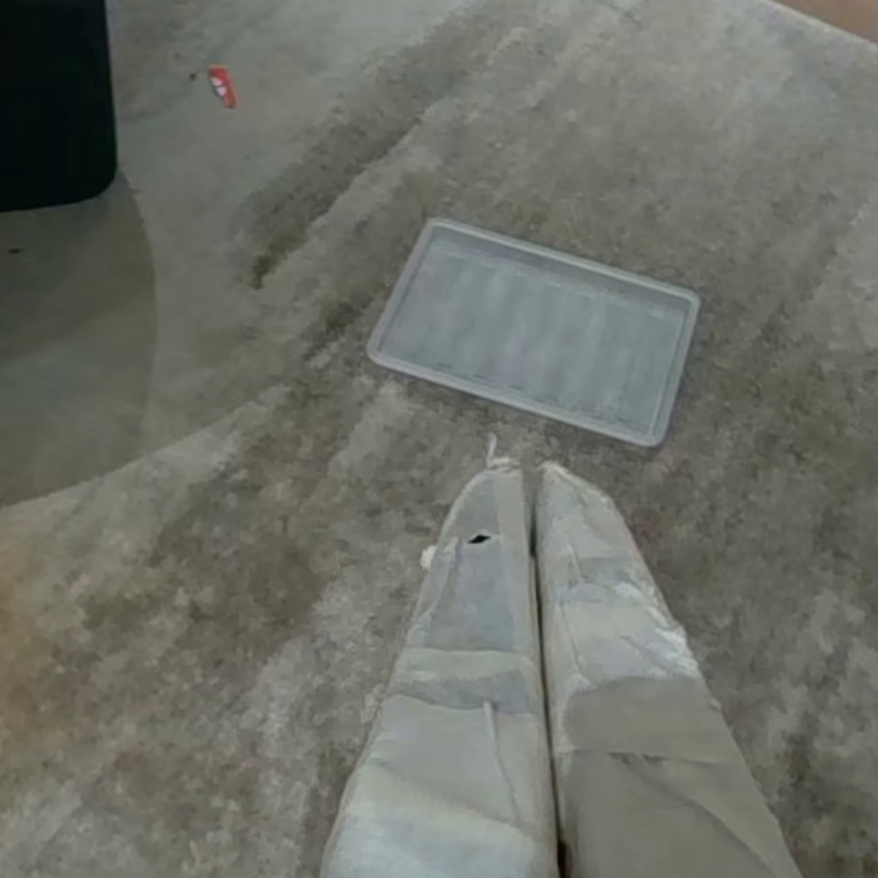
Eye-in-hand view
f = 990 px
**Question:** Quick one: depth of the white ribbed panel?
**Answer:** approx. 902 mm

